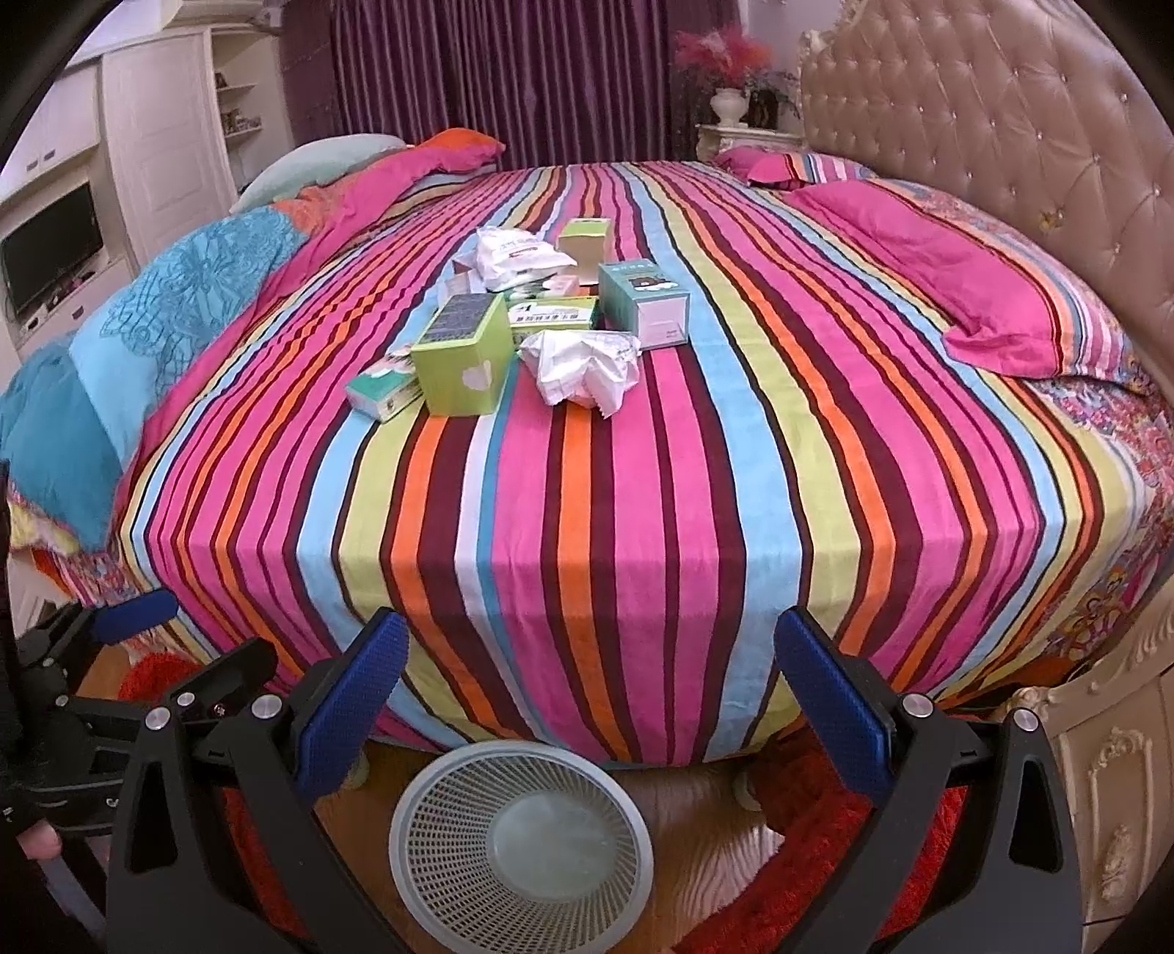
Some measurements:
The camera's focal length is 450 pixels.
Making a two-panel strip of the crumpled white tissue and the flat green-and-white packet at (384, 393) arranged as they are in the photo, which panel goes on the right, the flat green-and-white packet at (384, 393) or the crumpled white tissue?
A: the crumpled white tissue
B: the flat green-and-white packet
A: the crumpled white tissue
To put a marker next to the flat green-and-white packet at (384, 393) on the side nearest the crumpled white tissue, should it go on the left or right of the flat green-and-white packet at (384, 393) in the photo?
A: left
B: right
B: right
